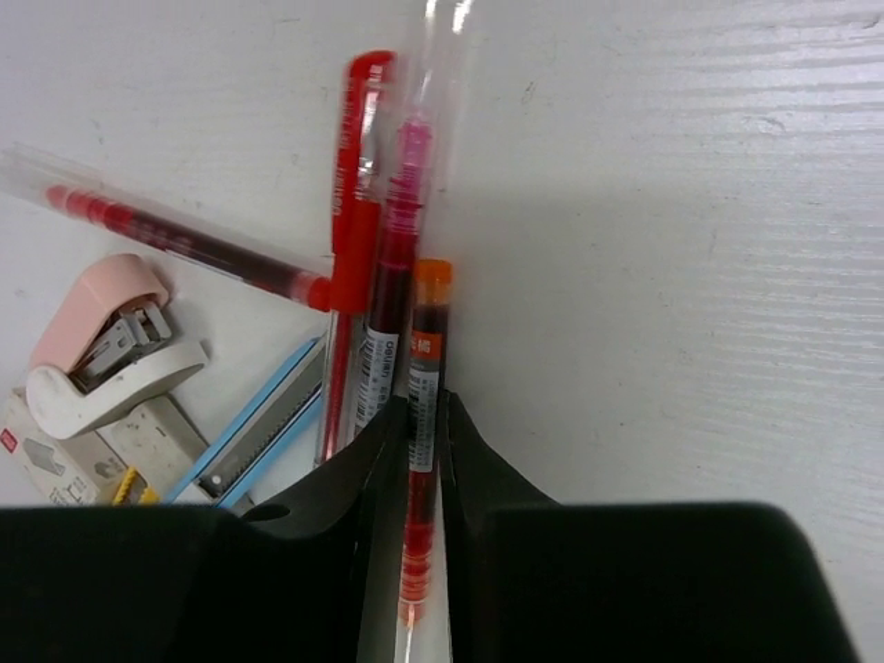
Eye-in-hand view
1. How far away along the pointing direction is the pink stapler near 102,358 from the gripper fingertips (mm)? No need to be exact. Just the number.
25
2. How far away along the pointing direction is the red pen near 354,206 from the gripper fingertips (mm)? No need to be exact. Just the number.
33
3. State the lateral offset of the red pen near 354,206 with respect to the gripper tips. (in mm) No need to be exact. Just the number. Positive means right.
-17
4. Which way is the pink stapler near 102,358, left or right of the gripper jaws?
left
